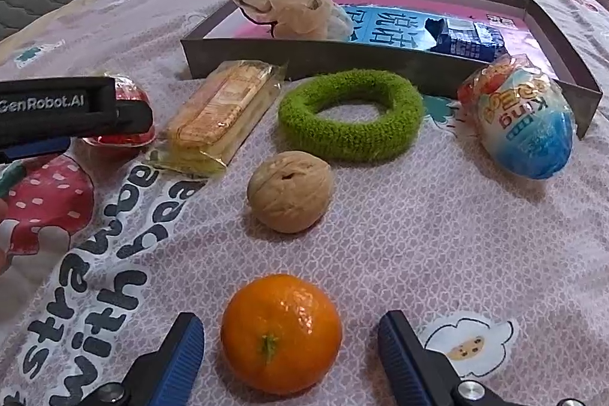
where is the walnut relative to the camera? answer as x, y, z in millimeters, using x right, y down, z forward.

(-1, -12, 138)

